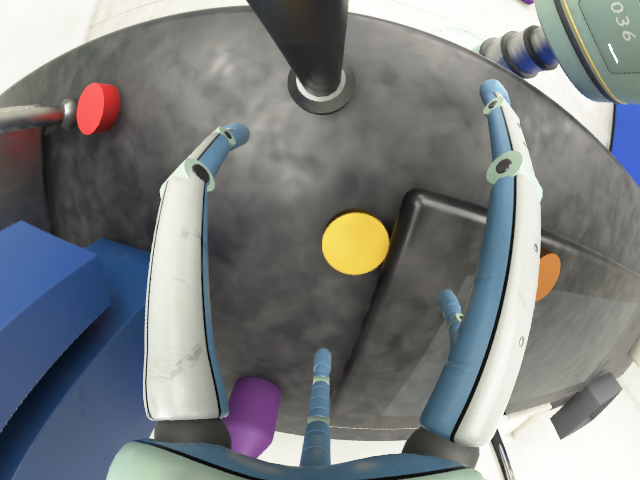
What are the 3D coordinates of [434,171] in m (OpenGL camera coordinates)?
(0.121, 0.073, -0.238)

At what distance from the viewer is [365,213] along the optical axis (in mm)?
245

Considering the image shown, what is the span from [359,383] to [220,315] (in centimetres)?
22.6

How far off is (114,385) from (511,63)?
94.2 cm

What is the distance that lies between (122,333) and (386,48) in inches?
14.87

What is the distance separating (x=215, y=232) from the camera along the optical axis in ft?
0.916

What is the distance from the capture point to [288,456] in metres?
0.763

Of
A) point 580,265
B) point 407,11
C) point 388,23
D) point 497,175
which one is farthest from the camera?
point 407,11

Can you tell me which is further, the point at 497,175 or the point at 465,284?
the point at 465,284

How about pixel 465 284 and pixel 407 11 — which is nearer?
pixel 465 284

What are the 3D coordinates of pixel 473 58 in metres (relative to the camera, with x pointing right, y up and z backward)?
(0.168, 0.198, -0.184)

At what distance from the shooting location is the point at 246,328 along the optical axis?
0.335 m

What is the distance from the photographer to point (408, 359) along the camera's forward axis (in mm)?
298

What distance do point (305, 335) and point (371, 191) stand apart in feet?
0.705

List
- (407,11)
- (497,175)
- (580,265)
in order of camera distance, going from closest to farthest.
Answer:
(497,175), (580,265), (407,11)

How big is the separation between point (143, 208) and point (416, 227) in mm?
333

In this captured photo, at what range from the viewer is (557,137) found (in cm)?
20.0

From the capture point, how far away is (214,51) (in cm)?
19.8

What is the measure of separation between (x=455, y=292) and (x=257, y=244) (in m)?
0.237

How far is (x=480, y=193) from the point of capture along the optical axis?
24.2cm

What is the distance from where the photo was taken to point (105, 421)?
0.124m

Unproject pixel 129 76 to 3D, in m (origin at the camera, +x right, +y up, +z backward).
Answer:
(-0.245, 0.210, -0.203)
